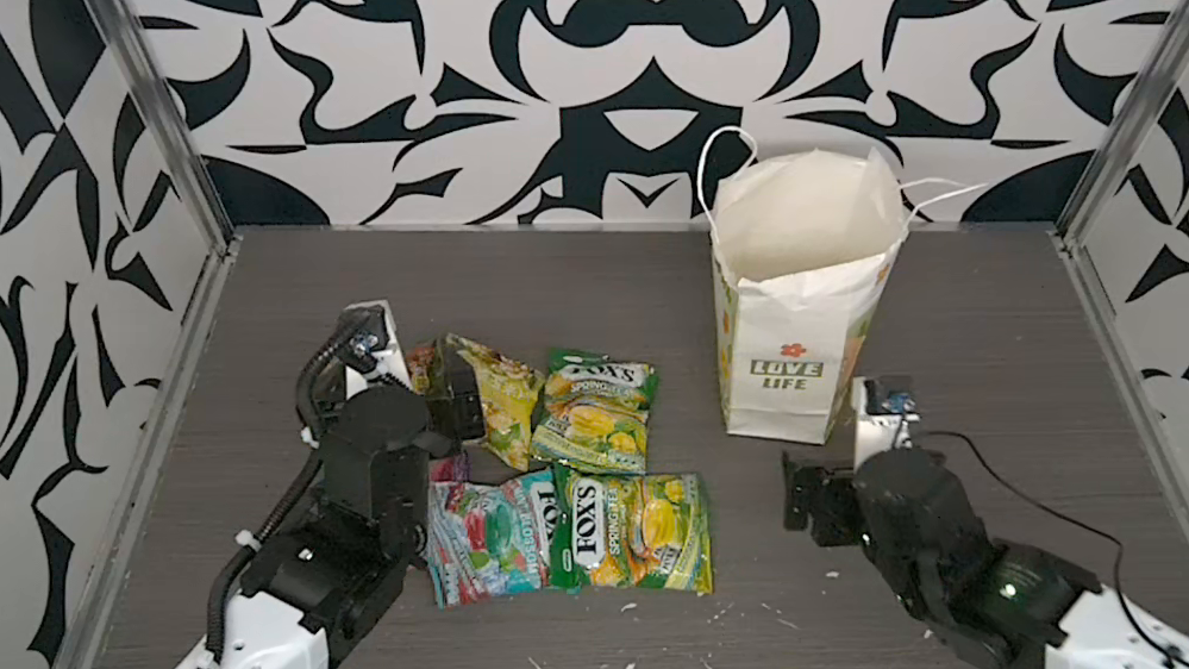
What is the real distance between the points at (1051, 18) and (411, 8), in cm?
73.3
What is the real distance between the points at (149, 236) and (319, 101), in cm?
26.4
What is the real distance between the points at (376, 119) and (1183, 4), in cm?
95.3
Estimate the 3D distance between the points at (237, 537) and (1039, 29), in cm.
100.2
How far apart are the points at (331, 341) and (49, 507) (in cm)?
58.3
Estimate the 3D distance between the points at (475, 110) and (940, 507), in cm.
77.2
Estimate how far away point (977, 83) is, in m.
1.114
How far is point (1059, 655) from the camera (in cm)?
54.3
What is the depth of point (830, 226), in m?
1.034
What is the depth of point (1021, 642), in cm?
56.2
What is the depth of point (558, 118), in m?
1.150
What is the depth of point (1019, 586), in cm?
58.4
